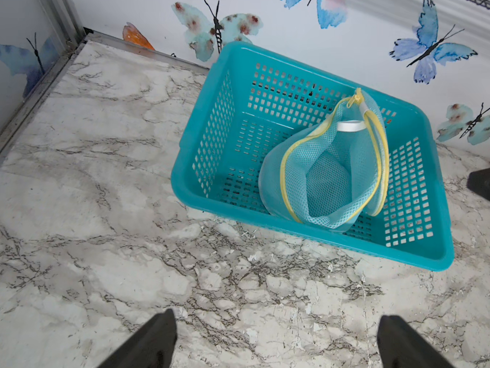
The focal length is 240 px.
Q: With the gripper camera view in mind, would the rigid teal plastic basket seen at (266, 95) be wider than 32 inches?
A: no
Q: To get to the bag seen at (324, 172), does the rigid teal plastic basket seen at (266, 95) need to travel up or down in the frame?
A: down
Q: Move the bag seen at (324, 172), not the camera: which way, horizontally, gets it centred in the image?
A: left
